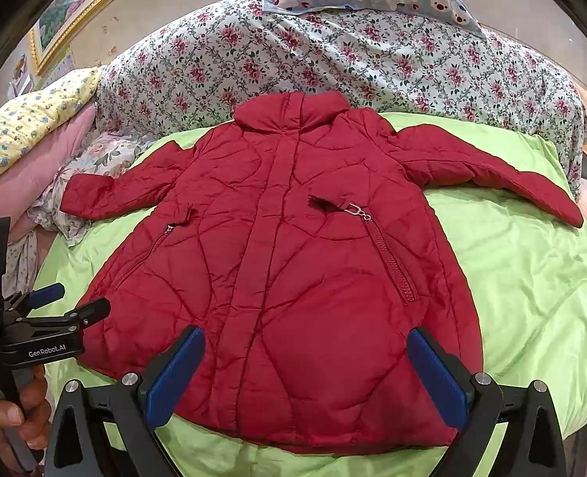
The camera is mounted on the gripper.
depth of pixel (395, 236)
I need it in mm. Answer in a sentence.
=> Pixel (395, 236) sits about 256 mm away.
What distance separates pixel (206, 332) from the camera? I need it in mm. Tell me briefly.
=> Approximately 239 mm.
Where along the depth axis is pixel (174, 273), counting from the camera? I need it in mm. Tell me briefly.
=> Depth: 293 mm.
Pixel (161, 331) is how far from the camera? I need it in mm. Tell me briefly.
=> Roughly 230 mm from the viewpoint.
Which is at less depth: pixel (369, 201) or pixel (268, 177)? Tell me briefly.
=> Closer: pixel (369, 201)
